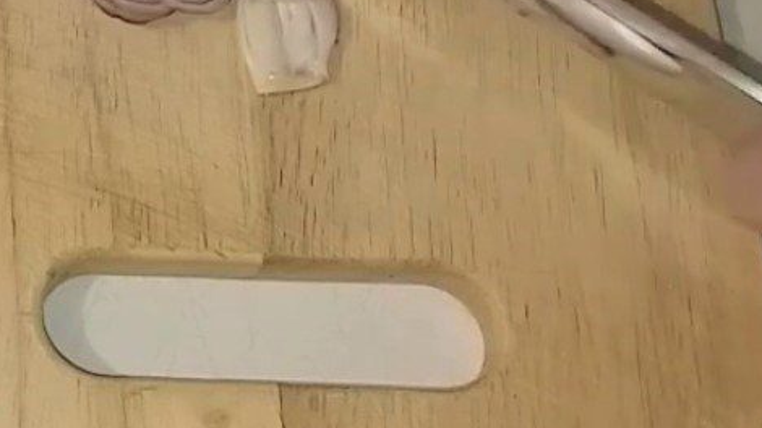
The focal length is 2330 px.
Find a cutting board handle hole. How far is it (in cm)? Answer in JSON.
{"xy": [265, 331], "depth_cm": 48.2}
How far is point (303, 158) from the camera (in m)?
0.485
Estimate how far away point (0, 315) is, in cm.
46.9
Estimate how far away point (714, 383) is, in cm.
46.9
